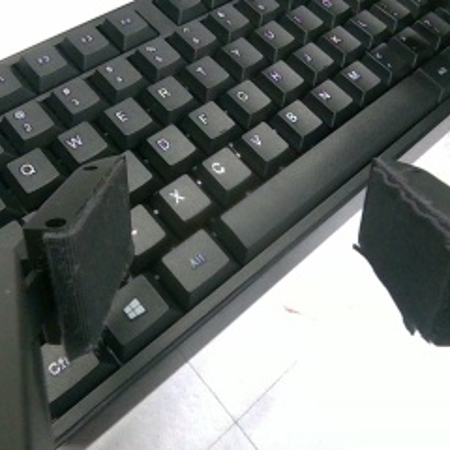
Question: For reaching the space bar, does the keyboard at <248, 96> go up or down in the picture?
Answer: down

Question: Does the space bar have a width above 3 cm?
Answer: no

